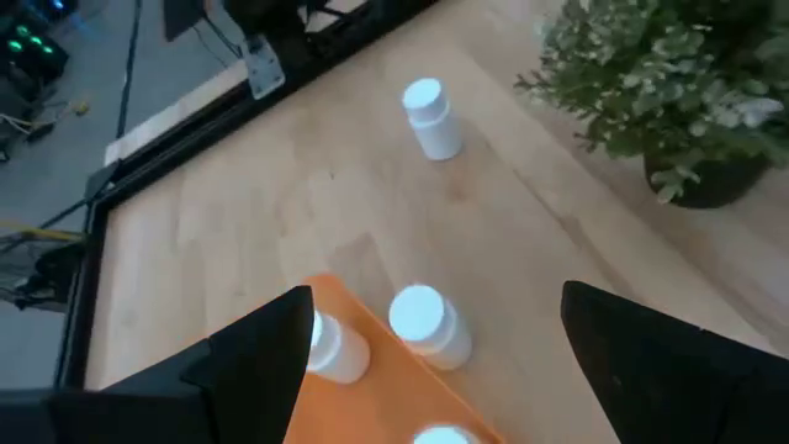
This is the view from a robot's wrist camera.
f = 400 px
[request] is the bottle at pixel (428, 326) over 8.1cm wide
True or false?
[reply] False
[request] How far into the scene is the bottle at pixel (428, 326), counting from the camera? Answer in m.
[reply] 0.236
